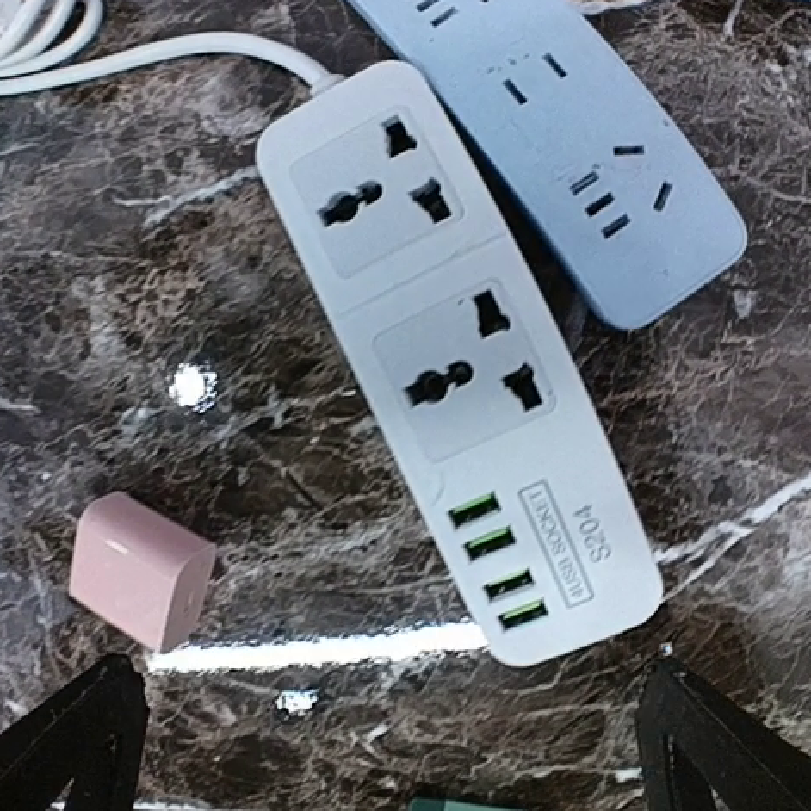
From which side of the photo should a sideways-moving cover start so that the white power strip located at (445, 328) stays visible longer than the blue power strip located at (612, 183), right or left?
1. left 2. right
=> 2.
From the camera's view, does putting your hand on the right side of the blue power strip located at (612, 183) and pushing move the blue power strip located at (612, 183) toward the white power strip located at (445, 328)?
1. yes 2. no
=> 1.
